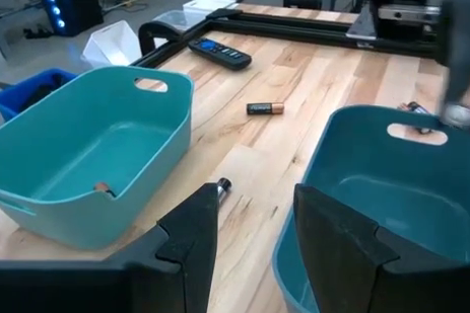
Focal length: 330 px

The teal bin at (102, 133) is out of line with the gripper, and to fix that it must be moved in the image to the right.
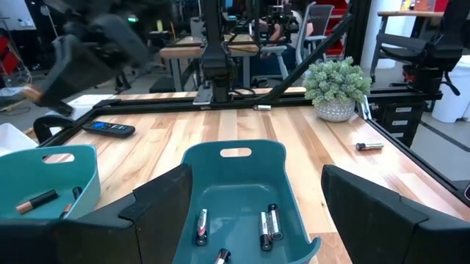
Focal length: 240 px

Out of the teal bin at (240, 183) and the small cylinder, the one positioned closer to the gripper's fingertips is the small cylinder.
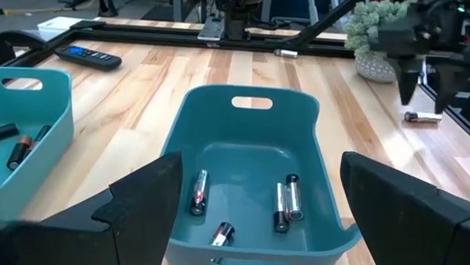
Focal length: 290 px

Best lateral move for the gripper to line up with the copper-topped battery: left.
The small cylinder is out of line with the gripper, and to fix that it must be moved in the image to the right.
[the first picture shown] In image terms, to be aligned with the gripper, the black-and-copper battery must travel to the left.
